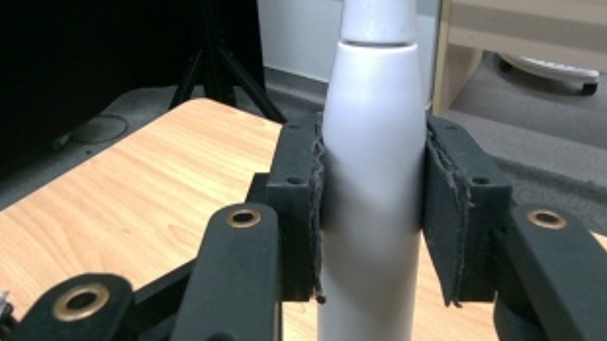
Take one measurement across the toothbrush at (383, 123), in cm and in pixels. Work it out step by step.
Real size ~ 2.2 cm
Endpoints: (324, 122), (425, 124)
Size in pixels = sqrt((425 - 324)**2 + (124 - 122)**2) = 101 px
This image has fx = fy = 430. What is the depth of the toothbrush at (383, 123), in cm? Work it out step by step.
Distance = focal length * real size / size in pixels = 430 * 2.2 / 101 = 9.4 cm
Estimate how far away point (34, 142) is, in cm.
126.6
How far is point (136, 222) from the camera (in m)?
0.396
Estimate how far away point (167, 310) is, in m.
0.066
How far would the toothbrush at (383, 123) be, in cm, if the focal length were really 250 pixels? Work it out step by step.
Distance = focal length * real size / size in pixels = 250 * 2.2 / 101 = 5.4 cm
